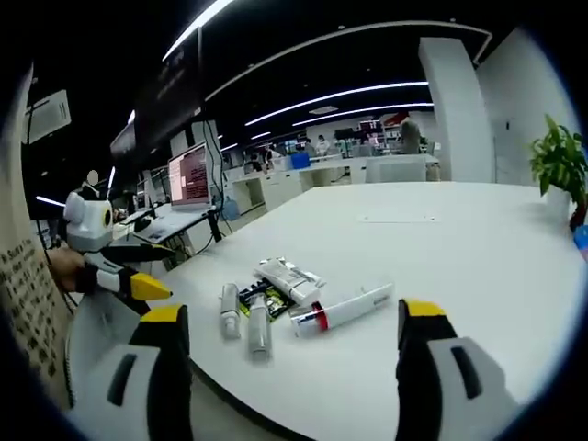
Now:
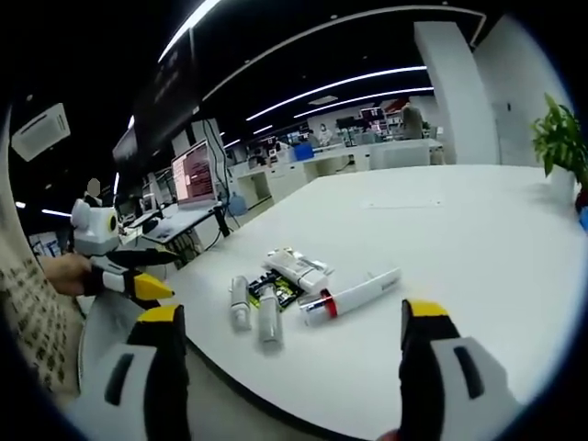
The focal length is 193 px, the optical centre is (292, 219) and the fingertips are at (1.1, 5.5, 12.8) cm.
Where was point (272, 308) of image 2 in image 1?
[262, 318]
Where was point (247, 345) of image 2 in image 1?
[236, 354]
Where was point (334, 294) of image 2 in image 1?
[326, 308]
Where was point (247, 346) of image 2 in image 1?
[236, 355]
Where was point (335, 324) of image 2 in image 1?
[326, 337]
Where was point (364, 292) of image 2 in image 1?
[355, 307]
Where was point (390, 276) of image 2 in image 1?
[382, 291]
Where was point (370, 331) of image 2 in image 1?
[361, 345]
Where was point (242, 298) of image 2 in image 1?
[232, 306]
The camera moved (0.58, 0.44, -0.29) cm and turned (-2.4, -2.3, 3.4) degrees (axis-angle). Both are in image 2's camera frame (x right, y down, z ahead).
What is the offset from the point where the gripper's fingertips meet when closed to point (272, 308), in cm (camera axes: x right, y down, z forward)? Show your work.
Match in image 1: (262, 318)
Lens distortion: small
With the camera's turn undone = (262, 318) rotated by (2.4, 2.3, -3.4) degrees = (276, 309)
Shift in x = 276 - 272 = 4 px, too small to triangulate
Depth ~ 27.2 cm
Right of the camera ~ -3.1 cm
Down from the camera ~ 13.6 cm
Offset = (right, down, depth) - fingertips = (-3.1, 13.6, 27.2) - (1.1, 5.5, 12.8) = (-4.2, 8.1, 14.4) cm
Would closing now pinch that exact spot? no
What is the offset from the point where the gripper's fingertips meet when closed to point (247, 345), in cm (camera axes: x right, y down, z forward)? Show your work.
Match in image 1: (236, 354)
Lens distortion: too large to triangulate
Depth ~ 23.9 cm
Right of the camera ~ -6.7 cm
Down from the camera ~ 19.0 cm
Offset = (right, down, depth) - fingertips = (-6.7, 19.0, 23.9) - (1.1, 5.5, 12.8) = (-7.8, 13.5, 11.1) cm
Would closing now pinch that exact spot? no
